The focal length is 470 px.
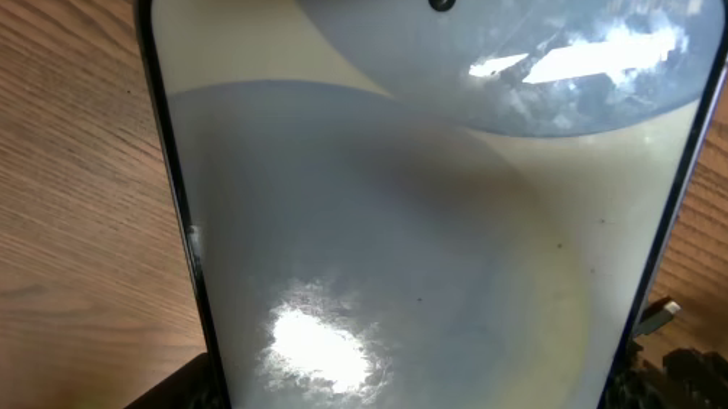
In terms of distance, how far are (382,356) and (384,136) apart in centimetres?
4.2

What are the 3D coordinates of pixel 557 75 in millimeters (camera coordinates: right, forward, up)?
(25, 59, 17)

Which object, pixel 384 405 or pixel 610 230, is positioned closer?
pixel 610 230

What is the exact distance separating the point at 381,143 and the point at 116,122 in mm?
180

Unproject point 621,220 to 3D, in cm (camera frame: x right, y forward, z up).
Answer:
(3.9, 6.8, -0.2)

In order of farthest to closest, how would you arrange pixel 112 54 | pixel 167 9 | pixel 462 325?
1. pixel 112 54
2. pixel 462 325
3. pixel 167 9

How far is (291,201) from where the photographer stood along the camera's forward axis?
0.235 feet

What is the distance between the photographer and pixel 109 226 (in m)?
0.24

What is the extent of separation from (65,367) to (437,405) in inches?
11.43

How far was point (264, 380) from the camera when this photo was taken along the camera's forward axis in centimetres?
8.9

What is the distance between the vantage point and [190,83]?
64 millimetres

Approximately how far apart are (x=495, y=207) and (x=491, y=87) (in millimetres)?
18

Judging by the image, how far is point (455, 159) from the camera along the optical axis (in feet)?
0.22

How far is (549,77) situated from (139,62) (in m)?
0.18

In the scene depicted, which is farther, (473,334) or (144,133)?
(144,133)

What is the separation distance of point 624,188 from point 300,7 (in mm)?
51

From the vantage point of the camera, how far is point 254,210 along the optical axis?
0.238 ft

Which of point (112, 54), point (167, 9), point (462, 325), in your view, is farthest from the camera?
point (112, 54)

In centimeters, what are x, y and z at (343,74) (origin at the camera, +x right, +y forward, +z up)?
(-0.3, 6.1, 1.7)

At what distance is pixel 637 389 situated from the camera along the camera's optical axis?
75 mm

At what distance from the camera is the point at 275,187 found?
71 mm

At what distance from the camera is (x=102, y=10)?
18.3 centimetres
